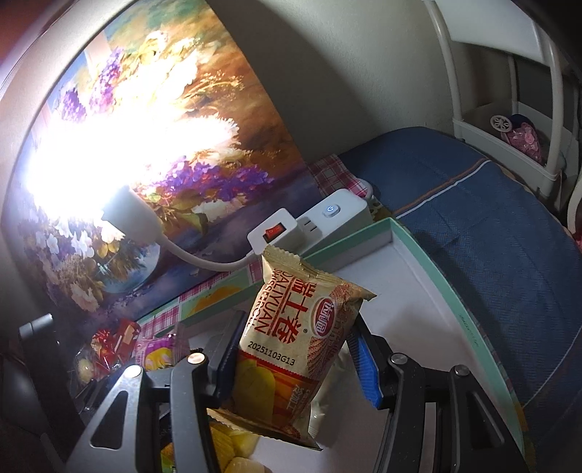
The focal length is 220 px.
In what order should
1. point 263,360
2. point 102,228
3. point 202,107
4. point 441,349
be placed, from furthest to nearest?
point 102,228 → point 202,107 → point 441,349 → point 263,360

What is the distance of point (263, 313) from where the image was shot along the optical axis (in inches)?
3.61

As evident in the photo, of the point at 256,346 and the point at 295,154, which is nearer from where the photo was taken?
the point at 256,346

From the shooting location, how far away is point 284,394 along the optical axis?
0.261ft

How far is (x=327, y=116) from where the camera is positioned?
29.4 centimetres

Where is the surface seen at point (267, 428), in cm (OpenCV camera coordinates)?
(-1.1, 7.3, 7.4)

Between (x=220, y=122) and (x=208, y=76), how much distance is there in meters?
0.056

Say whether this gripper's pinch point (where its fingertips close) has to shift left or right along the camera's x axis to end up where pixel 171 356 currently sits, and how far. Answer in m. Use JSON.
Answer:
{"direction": "left", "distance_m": 0.108}

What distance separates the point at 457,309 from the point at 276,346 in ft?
0.428

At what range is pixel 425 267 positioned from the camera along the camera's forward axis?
160 millimetres

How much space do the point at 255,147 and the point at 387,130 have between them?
253 mm

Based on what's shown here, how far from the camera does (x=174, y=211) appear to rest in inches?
9.11

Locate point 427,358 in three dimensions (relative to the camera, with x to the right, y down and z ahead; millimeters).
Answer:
(95, 74, 128)

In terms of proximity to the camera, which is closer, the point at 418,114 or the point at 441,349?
the point at 441,349

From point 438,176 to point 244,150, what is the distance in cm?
23.1

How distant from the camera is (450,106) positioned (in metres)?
0.278

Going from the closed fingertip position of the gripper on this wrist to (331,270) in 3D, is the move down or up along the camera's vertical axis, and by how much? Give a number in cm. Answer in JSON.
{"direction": "up", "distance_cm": 2.2}

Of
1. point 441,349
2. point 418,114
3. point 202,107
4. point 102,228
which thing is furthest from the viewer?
point 418,114

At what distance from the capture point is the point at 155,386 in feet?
0.202

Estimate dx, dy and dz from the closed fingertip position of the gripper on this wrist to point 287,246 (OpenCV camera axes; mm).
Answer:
(-8, -45, 71)

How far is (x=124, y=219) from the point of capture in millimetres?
139

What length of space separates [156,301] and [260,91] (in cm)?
31.7

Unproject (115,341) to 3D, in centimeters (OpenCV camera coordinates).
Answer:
(-29.7, 14.1, 26.3)

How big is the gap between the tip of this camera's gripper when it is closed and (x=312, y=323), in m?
0.042

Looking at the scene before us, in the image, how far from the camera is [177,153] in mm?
199

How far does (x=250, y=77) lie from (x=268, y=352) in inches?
9.34

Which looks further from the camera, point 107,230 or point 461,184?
point 107,230
